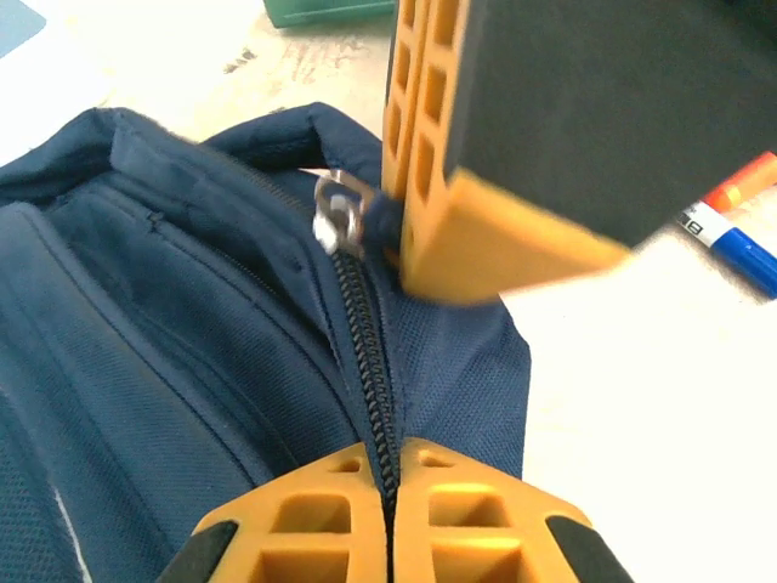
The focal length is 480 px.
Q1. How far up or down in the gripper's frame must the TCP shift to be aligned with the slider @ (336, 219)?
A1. Up by 4.4 cm

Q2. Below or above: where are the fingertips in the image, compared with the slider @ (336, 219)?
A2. Below

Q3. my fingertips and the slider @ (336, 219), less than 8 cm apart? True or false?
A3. True

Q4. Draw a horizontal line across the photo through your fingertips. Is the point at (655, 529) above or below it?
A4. Below

